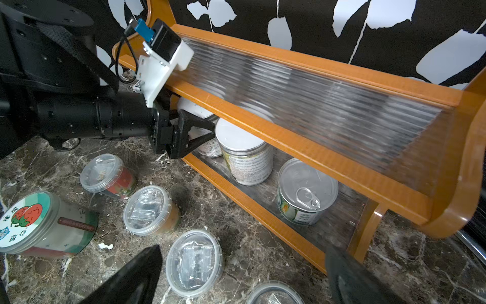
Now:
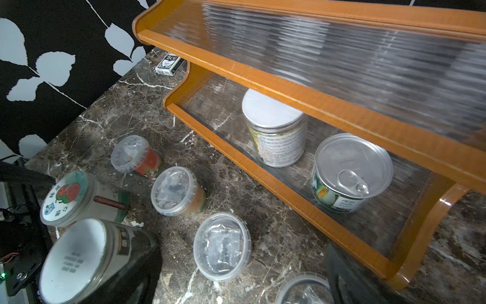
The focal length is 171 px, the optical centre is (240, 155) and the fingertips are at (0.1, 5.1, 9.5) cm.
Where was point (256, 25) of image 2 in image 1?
[230, 63]
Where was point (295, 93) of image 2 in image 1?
[257, 125]
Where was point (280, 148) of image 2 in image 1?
[249, 168]
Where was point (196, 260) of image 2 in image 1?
[168, 278]
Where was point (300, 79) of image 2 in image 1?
[263, 112]
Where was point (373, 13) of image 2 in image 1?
[322, 65]
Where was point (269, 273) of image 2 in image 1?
[240, 287]
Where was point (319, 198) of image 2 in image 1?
[284, 213]
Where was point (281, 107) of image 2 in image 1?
[249, 134]
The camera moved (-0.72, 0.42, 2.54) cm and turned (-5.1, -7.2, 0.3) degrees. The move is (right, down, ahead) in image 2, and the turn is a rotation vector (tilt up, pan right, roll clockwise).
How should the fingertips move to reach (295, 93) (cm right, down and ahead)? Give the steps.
Match in image 1: (257, 125)
Lens distortion: small
Corrected for the turn = (257, 125) rotated by (5.1, 7.2, -0.3) degrees = (279, 108)
Shift in x = 279 - 295 = -16 px
Pixels from centre = 279 - 240 = 39 px
Depth = (focal length * move right - pixels from centre * move ahead) / shift = (171 * (-0.72) - 39 * 2.54) / (-16) = (-123.12 - 99.06) / (-16) = -222.18 / (-16) = 13.9 cm
Right of the camera: about 4.4 cm
Down from the camera: about -4.7 cm
From the fingertips = (right, down, depth) - fingertips = (4.4, -4.7, 13.9) - (0.1, 5.1, 9.5) = (4.3, -9.8, 4.4) cm
Between the fingers? no
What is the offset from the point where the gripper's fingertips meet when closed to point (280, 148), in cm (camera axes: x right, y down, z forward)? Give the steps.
Match in image 1: (249, 168)
Lens distortion: small
Corrected for the turn = (249, 168) rotated by (5.1, 7.2, -0.3) degrees = (271, 153)
Shift in x = 271 - 280 = -9 px, too small to triangulate
Estimated depth: about 22.6 cm
Right of the camera = (x - centre x) * depth / focal length = (280 - 240) * 22.6 / 171 = 5.3 cm
Down from the camera = (y - centre y) * depth / focal length = (148 - 155) * 22.6 / 171 = -0.9 cm
From the fingertips = (right, down, depth) - fingertips = (5.3, -0.9, 22.6) - (0.1, 5.1, 9.5) = (5.2, -6.0, 13.1) cm
Between the fingers? no
